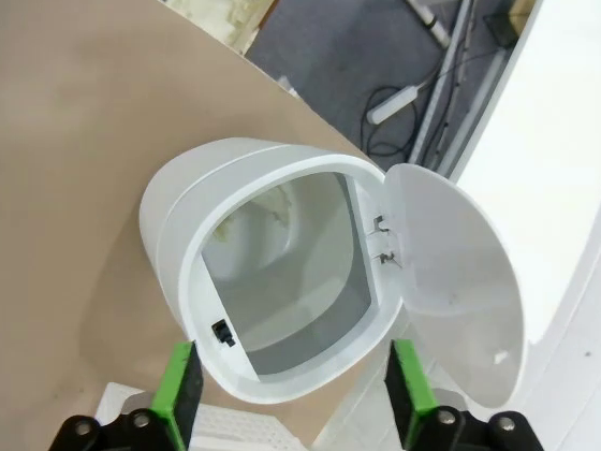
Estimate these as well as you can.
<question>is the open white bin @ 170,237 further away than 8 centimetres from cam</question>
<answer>yes</answer>
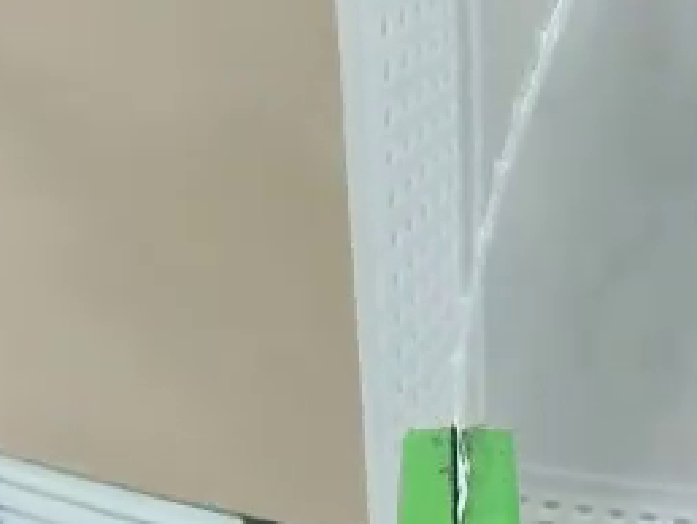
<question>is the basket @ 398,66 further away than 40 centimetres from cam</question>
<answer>no</answer>
